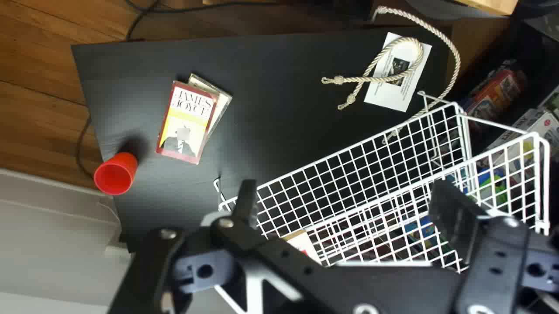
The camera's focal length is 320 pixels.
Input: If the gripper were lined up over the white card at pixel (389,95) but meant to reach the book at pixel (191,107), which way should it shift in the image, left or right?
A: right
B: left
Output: B
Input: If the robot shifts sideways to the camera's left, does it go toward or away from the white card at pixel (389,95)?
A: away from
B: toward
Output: A
